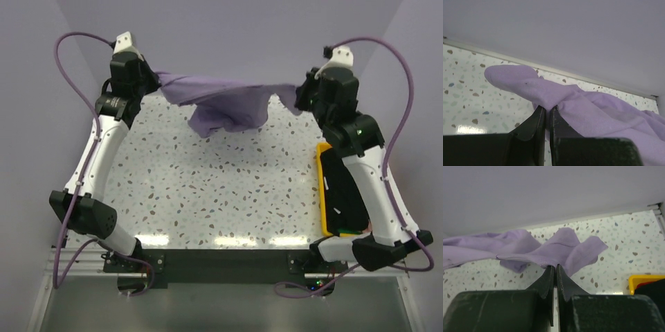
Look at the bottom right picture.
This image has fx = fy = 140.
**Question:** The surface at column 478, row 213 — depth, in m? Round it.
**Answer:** ~0.65 meters

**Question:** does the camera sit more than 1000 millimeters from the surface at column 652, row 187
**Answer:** Nope

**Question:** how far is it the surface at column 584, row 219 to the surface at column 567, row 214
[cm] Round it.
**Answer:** ~9 centimeters

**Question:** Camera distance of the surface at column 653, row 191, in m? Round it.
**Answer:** ~0.56 meters

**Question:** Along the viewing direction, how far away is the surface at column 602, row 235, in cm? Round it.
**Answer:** ~61 centimeters

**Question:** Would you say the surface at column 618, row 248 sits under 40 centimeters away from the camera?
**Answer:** Nope

